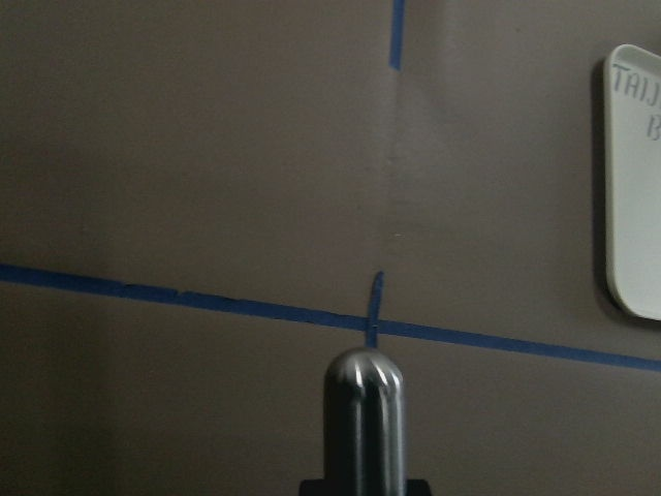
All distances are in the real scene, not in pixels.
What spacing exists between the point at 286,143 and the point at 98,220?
134 millimetres

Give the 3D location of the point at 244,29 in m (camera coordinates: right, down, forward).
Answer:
(-0.062, -0.159, 0.344)

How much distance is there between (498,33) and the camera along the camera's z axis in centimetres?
42.7

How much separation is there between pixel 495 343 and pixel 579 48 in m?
0.301

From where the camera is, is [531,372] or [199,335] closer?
[199,335]

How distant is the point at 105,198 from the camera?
0.296m

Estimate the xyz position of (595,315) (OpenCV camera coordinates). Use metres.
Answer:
(0.230, 0.057, 0.418)

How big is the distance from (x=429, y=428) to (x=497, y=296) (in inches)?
4.62

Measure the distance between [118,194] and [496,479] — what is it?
337mm

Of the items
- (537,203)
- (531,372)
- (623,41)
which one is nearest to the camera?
(531,372)

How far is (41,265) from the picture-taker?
0.279 m

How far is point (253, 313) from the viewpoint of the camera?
1.039 ft

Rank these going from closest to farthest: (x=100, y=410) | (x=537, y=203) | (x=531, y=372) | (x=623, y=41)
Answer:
1. (x=100, y=410)
2. (x=531, y=372)
3. (x=537, y=203)
4. (x=623, y=41)

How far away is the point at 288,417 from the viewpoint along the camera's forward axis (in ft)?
1.033

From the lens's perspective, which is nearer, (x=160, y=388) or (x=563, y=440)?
(x=160, y=388)

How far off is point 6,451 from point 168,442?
0.085 metres

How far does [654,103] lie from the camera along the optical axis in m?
0.481

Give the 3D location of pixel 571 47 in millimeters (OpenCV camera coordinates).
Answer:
(229, -194, 456)

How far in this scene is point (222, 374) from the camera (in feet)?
1.000

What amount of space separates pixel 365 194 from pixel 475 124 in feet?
0.405

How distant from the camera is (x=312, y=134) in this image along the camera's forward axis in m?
0.350

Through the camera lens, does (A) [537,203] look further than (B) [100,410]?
Yes

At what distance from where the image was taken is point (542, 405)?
1.267ft
